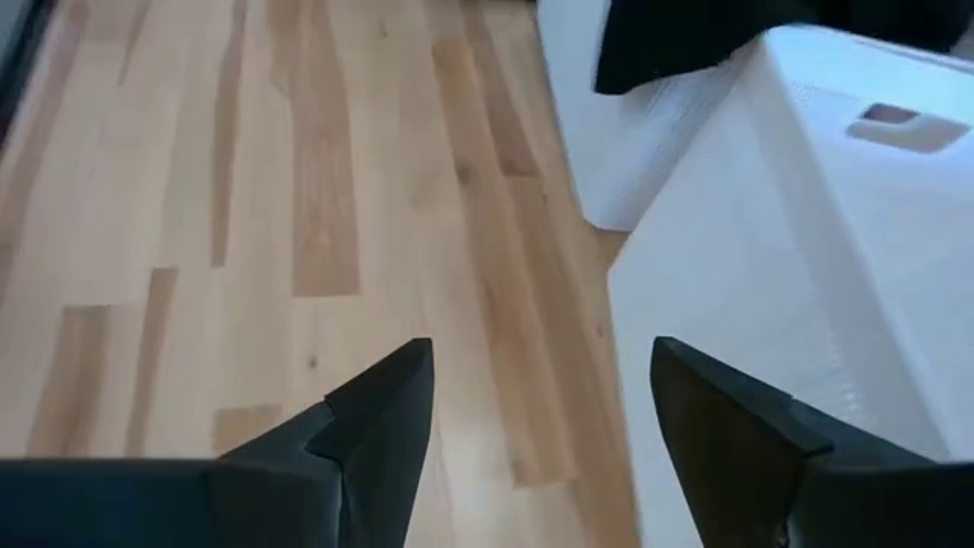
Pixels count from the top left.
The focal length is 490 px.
Q1. Along the tool's pointing axis, how far past the tip is the hanging black fabric @ [687, 37]?
[a] 132 millimeters [b] 317 millimeters [c] 205 millimeters
A1. c

Q2. In gripper terms, how much left/right and up/down until the tool tip points at the hanging black fabric @ [687, 37]?
[a] 96 millimeters left, then 85 millimeters down [b] 96 millimeters right, then 85 millimeters up [c] 96 millimeters left, then 85 millimeters up [d] 96 millimeters right, then 85 millimeters down
A2. b

